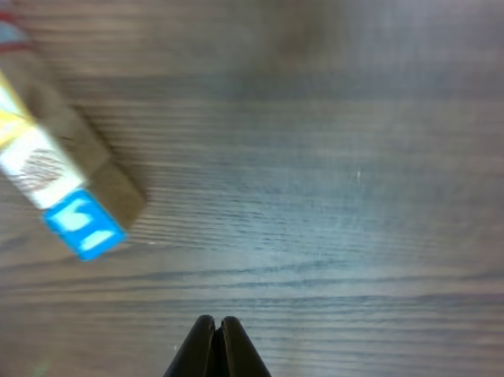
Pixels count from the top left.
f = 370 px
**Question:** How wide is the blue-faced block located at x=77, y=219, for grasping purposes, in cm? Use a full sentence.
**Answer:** For the blue-faced block located at x=77, y=219, the width is 3.0 centimetres.

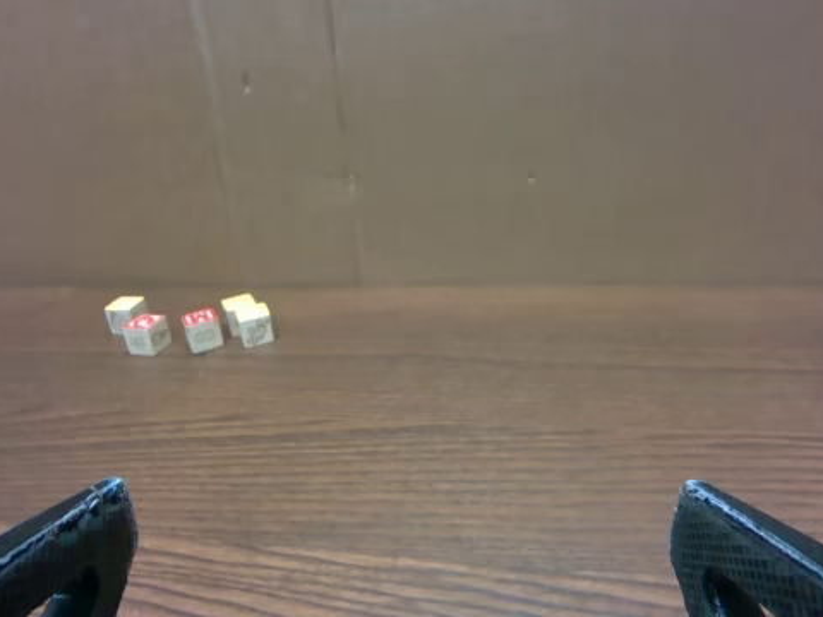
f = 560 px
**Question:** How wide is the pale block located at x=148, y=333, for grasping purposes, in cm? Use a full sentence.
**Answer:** For the pale block located at x=148, y=333, the width is 4.1 centimetres.

